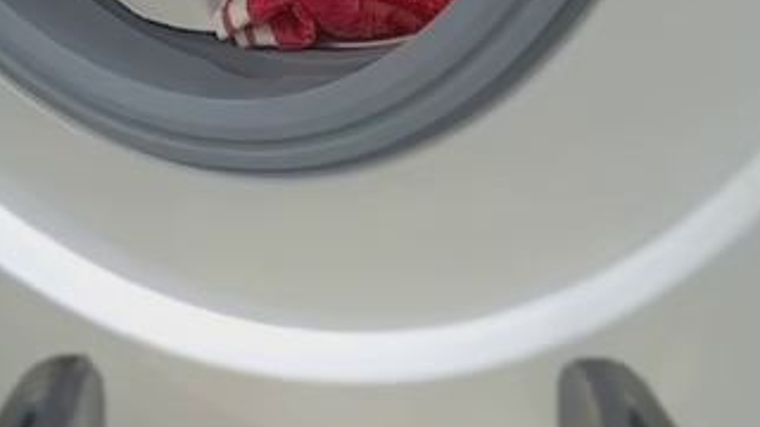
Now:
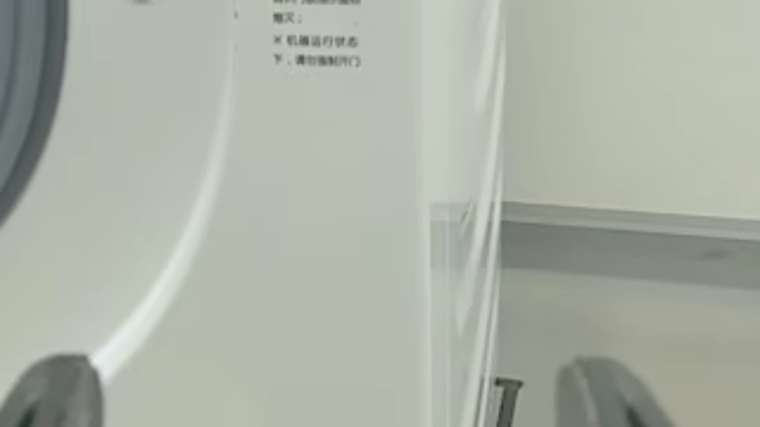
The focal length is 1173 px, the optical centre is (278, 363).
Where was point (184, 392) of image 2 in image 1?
[704, 348]
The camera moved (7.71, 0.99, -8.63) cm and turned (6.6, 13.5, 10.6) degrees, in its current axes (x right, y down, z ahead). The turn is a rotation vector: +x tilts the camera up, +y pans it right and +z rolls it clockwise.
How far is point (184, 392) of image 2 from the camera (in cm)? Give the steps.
In image 1: (704, 348)
Lens distortion: small
With the camera's turn undone = (704, 348) rotated by (-6.6, -13.5, -10.6) degrees = (415, 431)
Parallax in x = 415 − 184 = 231 px
Pixels from centre = 415 − 278 = 137 px
Depth = (focal length × move right − pixels from centre × move ahead) / parallax = (1173 × 7.71 − 137 × (-8.63)) / 231 = (9043.83 − (-1182.31)) / 231 = 10226.14 / 231 = 44.3 cm
